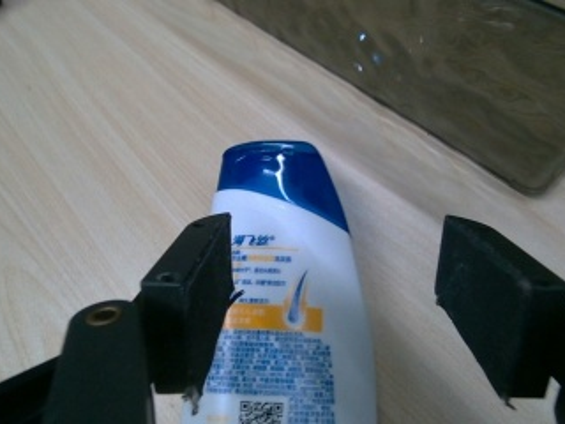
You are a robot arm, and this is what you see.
(1) I want the depth gap: how far behind the shampoo bottle at (x=293, y=292) is pixel (x=59, y=315)?
Options: 2.2 cm | 4.8 cm | 3.3 cm
Solution: 4.8 cm
(2) Estimate the camera's range to pixel (x=262, y=83).
Options: 38.4 cm | 20.7 cm
Solution: 20.7 cm
(3) What distance is pixel (x=482, y=198) from the camera at?
Options: 6.6 cm | 15.8 cm | 10.2 cm
Solution: 15.8 cm
(4) What is the distance between pixel (x=59, y=315) and the shampoo bottle at (x=293, y=292), measured point to point?
Options: 11.3 cm | 7.5 cm
Solution: 11.3 cm
(5) Pixel (x=66, y=211) to pixel (x=320, y=297), how far?
Options: 8.7 cm | 14.1 cm | 5.3 cm | 3.3 cm
Solution: 14.1 cm
(6) How far from pixel (x=523, y=340) is pixel (x=482, y=198)?
Options: 10.3 cm | 19.5 cm | 69.7 cm | 36.9 cm
Solution: 10.3 cm
(7) What depth does the camera see pixel (x=422, y=165) at?
Options: 16.9 cm | 8.2 cm | 1.9 cm | 3.9 cm
Solution: 16.9 cm
(8) By how much does the camera's distance to pixel (x=66, y=211) exceed its distance to pixel (x=523, y=340)?
Options: 5.8 cm | 2.7 cm | 1.2 cm | 12.5 cm
Solution: 12.5 cm
